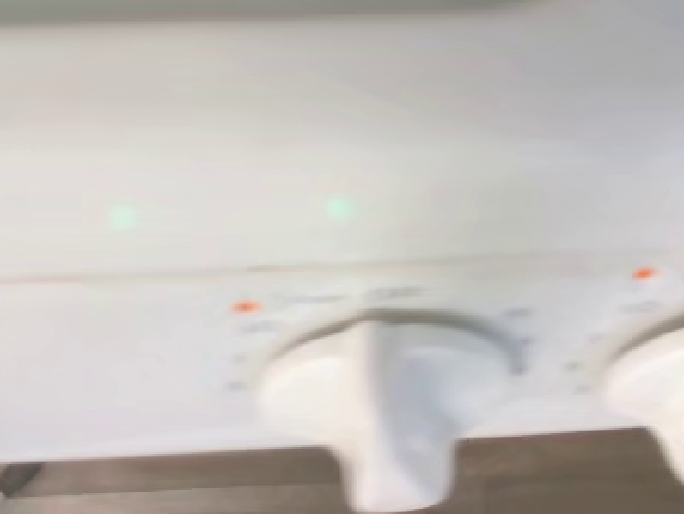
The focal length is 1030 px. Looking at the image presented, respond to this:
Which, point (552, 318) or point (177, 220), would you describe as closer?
point (177, 220)

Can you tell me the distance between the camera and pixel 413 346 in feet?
0.61

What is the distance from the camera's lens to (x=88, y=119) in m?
0.15

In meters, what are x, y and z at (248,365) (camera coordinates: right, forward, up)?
(-0.019, 0.203, -0.021)

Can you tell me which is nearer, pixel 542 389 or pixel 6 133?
pixel 6 133

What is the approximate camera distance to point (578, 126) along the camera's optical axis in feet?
0.51

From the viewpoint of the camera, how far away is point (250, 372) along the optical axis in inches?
8.11

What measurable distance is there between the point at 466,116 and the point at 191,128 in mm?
40

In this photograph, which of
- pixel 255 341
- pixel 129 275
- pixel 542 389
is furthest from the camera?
pixel 542 389

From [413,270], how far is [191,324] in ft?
0.14

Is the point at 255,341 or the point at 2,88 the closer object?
the point at 2,88

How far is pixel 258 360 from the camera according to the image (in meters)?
0.20

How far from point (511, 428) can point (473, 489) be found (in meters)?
0.90

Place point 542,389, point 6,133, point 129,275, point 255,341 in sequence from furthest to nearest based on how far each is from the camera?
point 542,389, point 255,341, point 129,275, point 6,133

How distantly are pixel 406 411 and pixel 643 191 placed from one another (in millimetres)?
58

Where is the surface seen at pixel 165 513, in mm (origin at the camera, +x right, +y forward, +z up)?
(-187, 1089, -272)

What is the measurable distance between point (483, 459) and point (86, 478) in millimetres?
425

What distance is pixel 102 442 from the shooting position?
0.24 meters

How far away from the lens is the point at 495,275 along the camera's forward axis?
0.591 feet

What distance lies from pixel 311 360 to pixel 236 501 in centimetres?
94.5

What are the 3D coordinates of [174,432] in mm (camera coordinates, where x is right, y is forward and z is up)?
(-38, 233, -40)

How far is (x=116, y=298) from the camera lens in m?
0.18

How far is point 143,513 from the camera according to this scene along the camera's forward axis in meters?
1.09
